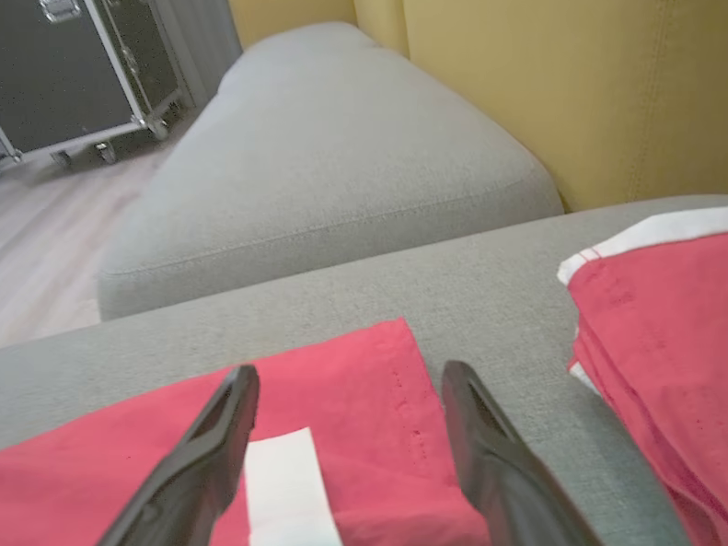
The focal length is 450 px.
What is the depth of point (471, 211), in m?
0.479
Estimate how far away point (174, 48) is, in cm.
293.7
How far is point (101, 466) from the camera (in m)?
0.186
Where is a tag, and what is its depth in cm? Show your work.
Pixel: (288, 508)
Edges: (249, 529), (329, 505)
Size in pixels = sqrt((329 - 249)^2 + (529 - 505)^2) = 84 px
True size ≈ 2.6 cm
Distance = focal length * true size / size in pixels = 450 * 2.6 / 84 = 13.9 cm
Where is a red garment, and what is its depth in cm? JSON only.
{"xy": [30, 516], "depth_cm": 17.4}
